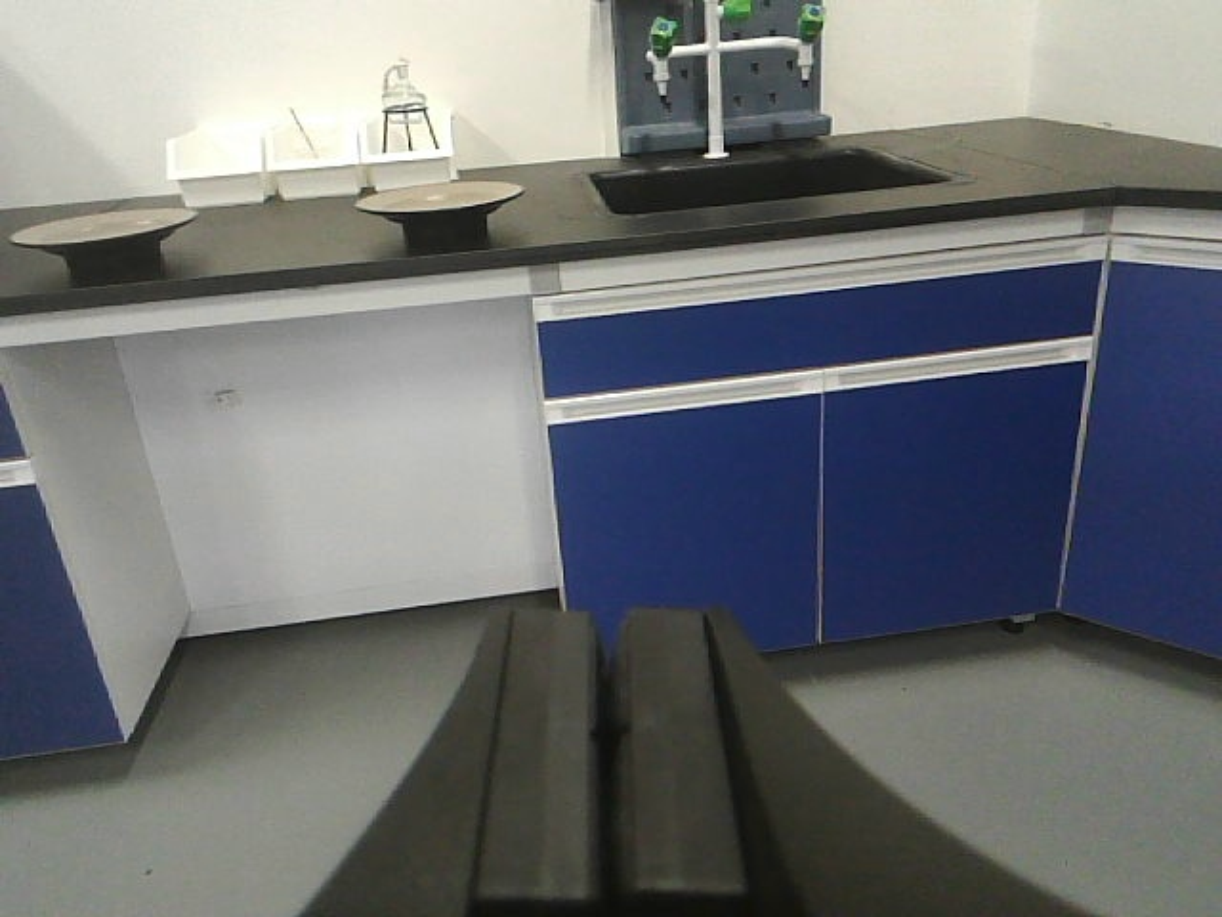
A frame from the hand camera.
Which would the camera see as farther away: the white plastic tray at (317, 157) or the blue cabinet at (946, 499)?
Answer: the white plastic tray
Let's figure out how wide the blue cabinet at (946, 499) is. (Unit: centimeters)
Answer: 37.4 centimeters
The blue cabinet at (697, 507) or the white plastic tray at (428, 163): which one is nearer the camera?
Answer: the blue cabinet
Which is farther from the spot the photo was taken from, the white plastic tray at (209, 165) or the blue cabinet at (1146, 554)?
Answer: the white plastic tray
